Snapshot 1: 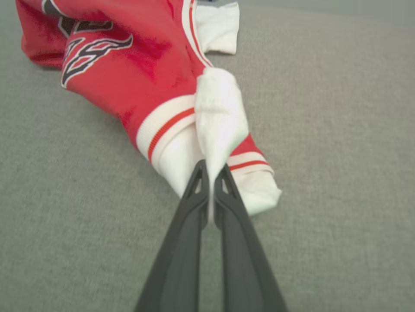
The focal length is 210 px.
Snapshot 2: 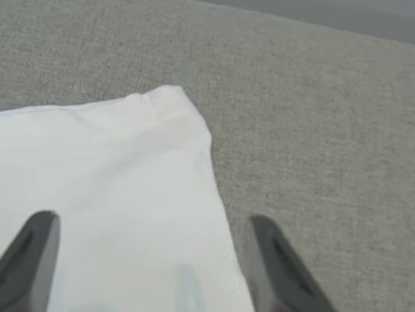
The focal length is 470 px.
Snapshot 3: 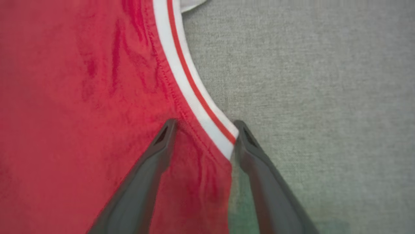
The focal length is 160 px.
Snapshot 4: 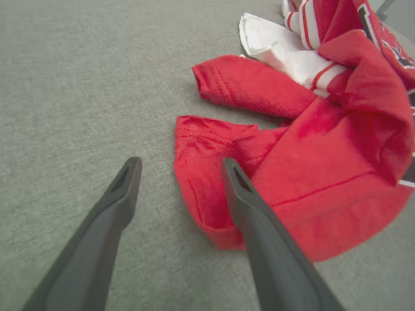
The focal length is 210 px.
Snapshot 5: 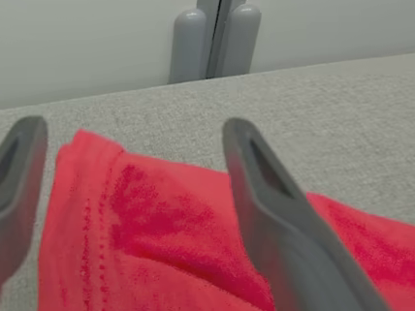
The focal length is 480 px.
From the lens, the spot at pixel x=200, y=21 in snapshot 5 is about 55.2 centimeters away.
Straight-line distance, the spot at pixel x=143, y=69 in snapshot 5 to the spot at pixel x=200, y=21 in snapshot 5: 9.6 centimeters.
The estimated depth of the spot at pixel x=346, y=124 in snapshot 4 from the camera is 13.4 centimeters.
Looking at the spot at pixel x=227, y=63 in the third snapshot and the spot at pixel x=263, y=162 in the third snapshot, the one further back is the spot at pixel x=227, y=63 in the third snapshot.
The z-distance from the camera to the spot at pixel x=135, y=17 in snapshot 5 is 53.0 centimeters.
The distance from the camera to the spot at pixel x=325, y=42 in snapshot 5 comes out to 64.9 centimeters.
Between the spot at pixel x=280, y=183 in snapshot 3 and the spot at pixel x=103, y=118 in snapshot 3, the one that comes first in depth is the spot at pixel x=280, y=183 in snapshot 3.
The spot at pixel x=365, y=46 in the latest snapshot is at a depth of 67.3 centimeters.
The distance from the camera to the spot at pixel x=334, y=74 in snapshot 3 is 9.9 centimeters.
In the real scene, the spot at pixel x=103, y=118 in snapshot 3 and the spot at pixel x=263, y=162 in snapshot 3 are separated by 10.1 centimeters, point to point.
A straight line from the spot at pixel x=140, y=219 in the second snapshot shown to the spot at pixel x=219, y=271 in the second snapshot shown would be 3.5 centimeters long.
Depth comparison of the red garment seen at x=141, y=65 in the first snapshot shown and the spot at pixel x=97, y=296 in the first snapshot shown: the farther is the red garment seen at x=141, y=65 in the first snapshot shown.
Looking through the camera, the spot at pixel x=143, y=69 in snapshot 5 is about 59.2 centimeters away.
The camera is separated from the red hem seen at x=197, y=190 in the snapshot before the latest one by 11.7 centimeters.
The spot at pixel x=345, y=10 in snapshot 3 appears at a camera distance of 10.8 centimeters.
